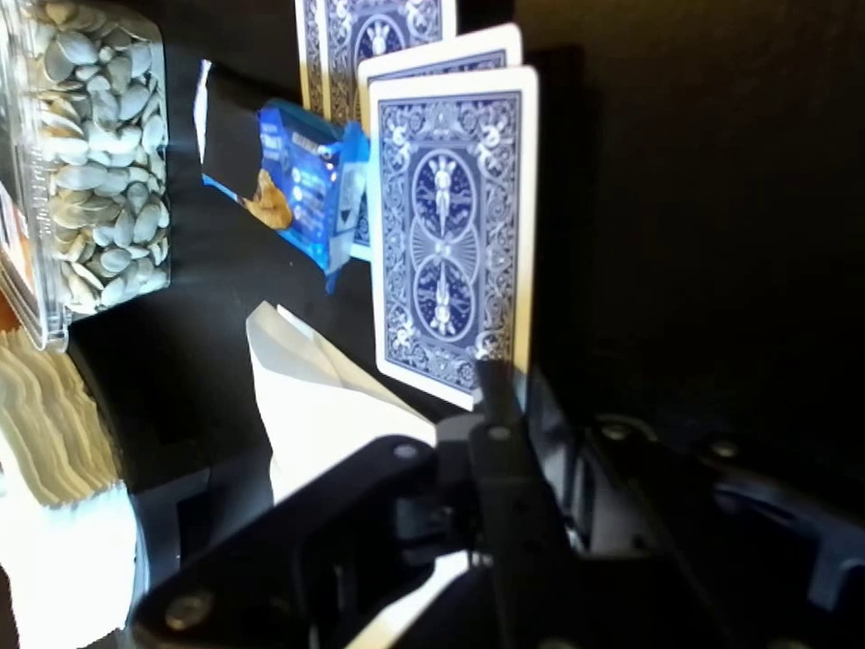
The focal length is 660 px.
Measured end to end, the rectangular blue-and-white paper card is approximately 9.4 cm.
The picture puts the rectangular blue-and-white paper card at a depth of 19.0 cm.
